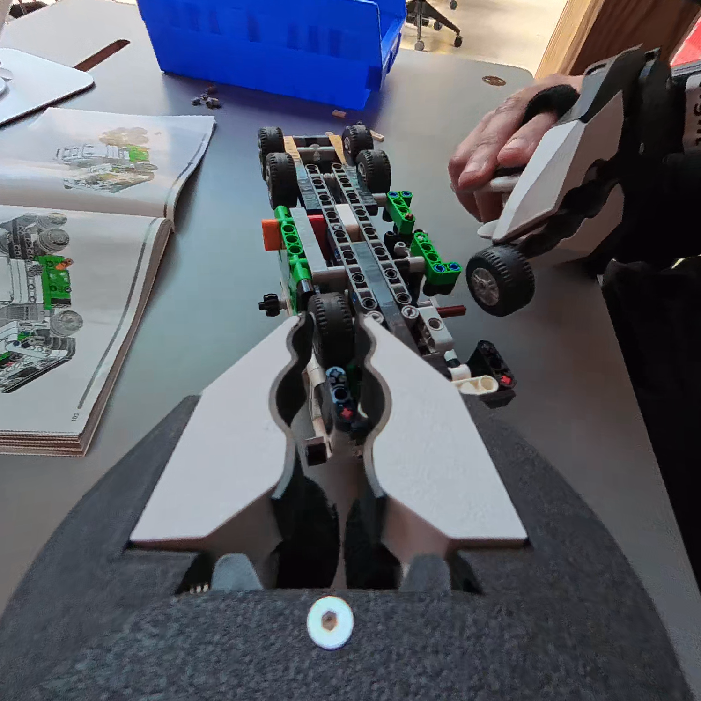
Q: Need the camera-distance difference: the spot at pixel [500, 113] minus the spot at pixel [562, 496].
A: about 14.0 centimeters
Q: How far off is the spot at pixel [392, 143] from whoever took this picture?
A: about 43.4 centimeters
Q: Estimate depth: the spot at pixel [457, 541].
A: about 6.3 centimeters
Q: Is the spot at pixel [191, 365] less than 30 centimeters away from where the picture was taken?
A: yes
Q: So how far away from us is the spot at pixel [605, 110] in this picture?
A: about 17.9 centimeters
Q: So how far away from us is the spot at pixel [237, 550] in this picture?
A: about 6.3 centimeters
Q: The spot at pixel [392, 143] and the spot at pixel [237, 550]: distance?
A: about 46.1 centimeters
